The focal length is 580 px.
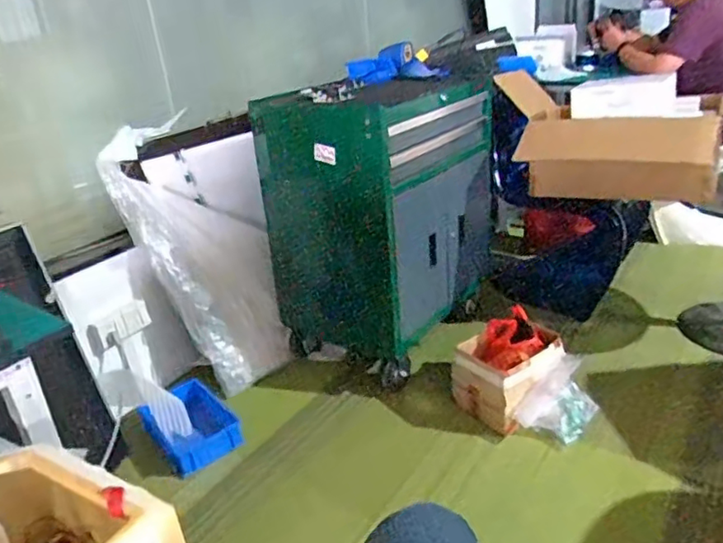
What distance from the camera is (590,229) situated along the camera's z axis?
6.596ft

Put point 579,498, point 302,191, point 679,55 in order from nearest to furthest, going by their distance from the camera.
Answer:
point 579,498
point 302,191
point 679,55

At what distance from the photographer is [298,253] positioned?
1783 mm

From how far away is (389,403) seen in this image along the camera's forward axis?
70.00 inches

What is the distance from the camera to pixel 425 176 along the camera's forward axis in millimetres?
1861

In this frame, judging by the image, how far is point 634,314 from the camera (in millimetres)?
1952

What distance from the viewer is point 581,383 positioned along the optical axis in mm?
1598

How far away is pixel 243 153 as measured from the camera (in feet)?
6.210

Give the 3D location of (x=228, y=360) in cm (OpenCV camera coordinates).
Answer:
(-40.5, 27.0, 177.1)

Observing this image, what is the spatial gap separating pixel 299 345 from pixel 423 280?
1.525ft

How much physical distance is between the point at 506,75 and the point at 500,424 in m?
1.204

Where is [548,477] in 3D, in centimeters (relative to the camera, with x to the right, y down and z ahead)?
(48.5, 53.2, 151.3)

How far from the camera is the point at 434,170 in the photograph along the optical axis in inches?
73.56

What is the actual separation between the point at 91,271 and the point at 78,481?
0.973 meters

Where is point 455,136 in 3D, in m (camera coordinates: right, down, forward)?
(0.298, -0.427, 1.834)

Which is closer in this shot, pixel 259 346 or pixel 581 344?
pixel 259 346

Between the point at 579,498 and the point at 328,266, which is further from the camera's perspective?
the point at 328,266

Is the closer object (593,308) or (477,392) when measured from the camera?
(477,392)

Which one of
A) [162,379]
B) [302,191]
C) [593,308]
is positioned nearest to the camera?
[302,191]

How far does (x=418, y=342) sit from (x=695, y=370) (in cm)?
85.1

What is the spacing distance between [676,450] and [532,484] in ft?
1.868

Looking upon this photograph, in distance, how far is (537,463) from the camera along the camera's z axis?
1.528 meters

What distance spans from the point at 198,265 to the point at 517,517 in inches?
44.77
